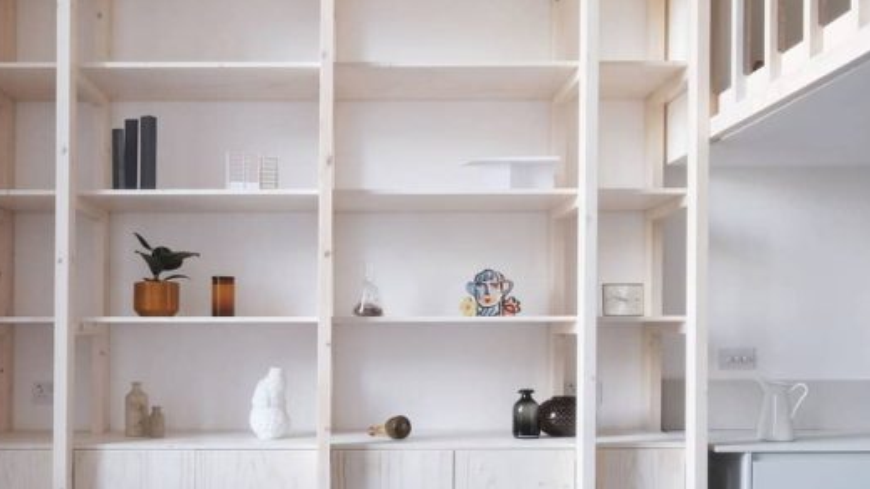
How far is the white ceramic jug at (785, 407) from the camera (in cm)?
410.5
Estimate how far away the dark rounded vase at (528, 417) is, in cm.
415.2
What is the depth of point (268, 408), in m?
4.113
